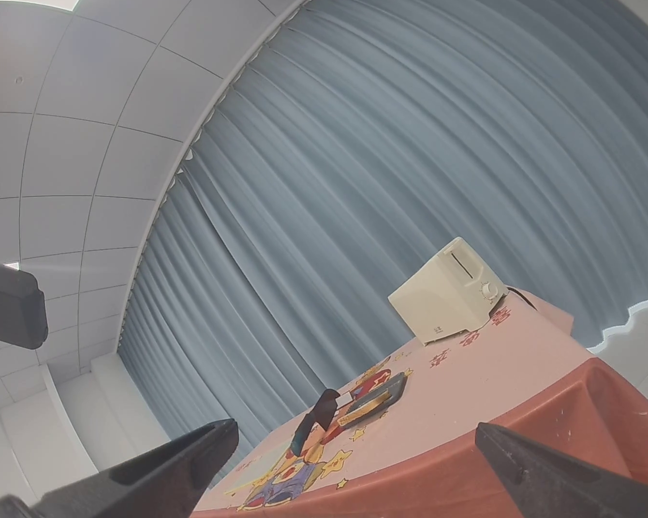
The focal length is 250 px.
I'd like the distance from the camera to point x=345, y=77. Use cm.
133.7 cm
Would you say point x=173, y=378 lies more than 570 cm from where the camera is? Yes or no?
no
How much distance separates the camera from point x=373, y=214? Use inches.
51.4 in
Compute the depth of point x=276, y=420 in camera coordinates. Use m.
1.716 m
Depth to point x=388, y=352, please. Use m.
1.289 m
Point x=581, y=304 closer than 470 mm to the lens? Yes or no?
no
